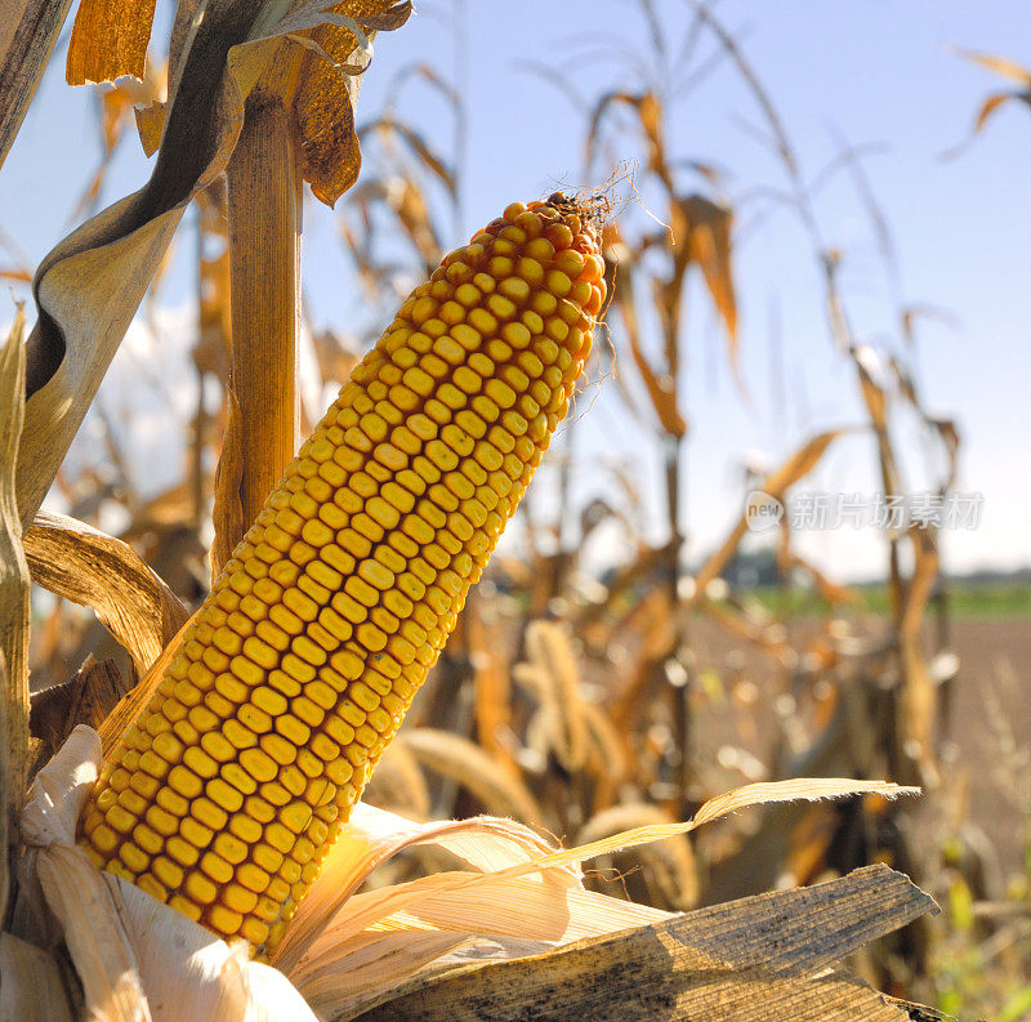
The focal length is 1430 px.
Query: How far from the camera would you say the dried corn leaf located at (541, 866) is, in cm? Just the number.
Result: 35.1
Query: Range to the corn cob located at (351, 580), in cm? Just the number.
Result: 34.0
Query: Distance from the stalk stem located at (266, 297) to the dried corn leaf located at (541, 866), in cm? Just the number.
Result: 16.3
Query: Distance of the stalk stem located at (266, 297) from the lens, in cm? Just the number.
Result: 37.6
Query: Tell me how far into the scene the brown leaf blade located at (105, 583) sits, measured from the camera. Answer in cm. Just the number.
Result: 38.5
Query: If I'm looking through this camera, how far away is pixel (210, 820), in cm? Just the number.
Result: 33.6
